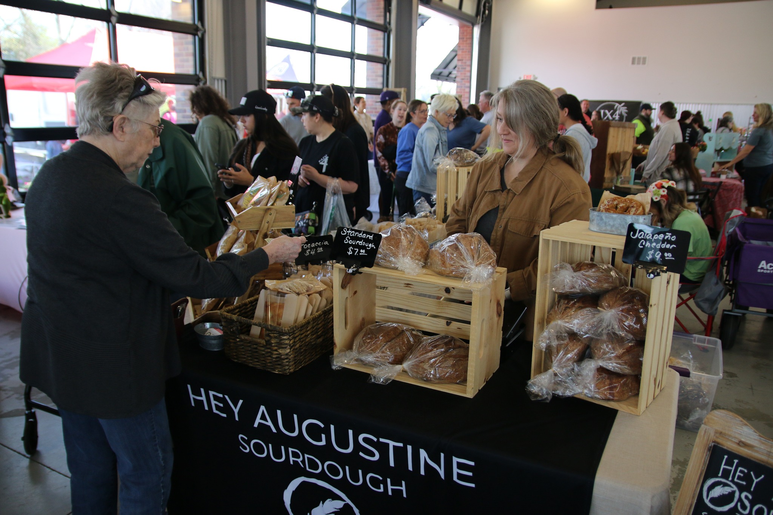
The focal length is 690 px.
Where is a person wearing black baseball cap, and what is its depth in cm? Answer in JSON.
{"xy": [325, 158], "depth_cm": 381.8}
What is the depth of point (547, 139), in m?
2.368
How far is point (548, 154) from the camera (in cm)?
238.2
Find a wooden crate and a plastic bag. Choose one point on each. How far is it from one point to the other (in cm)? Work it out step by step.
Wooden crate: pixel (611, 254), depth ~ 206.6 cm
Plastic bag: pixel (584, 278), depth ~ 191.2 cm
Gap in the image plane ~ 14.2 cm
Depth gap = 206.6 - 191.2 = 15.4 cm
Total distance = sqrt(gap in the image plane**2 + depth gap**2) = sqrt(14.2**2 + 15.4**2) = 20.9 cm
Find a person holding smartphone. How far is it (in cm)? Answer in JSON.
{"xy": [258, 145], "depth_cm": 370.5}
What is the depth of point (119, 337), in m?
1.828
